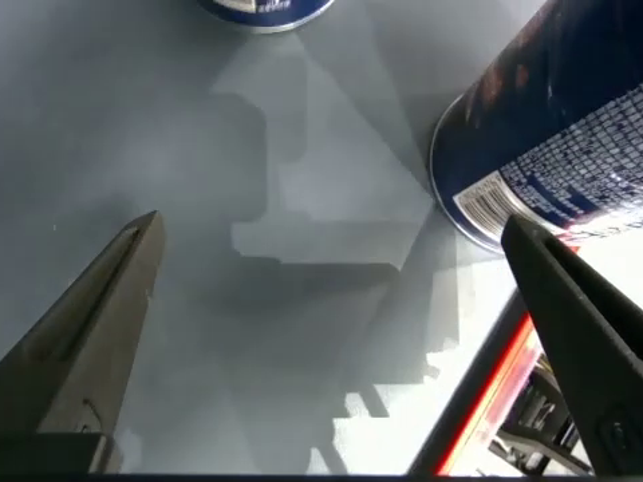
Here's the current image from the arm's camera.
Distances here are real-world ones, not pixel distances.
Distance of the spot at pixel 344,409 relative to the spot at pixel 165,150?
11.7 cm.
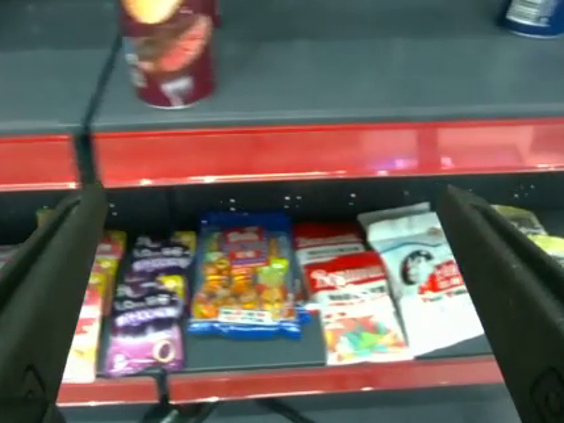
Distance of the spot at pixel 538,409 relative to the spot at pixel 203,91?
29.4 cm.
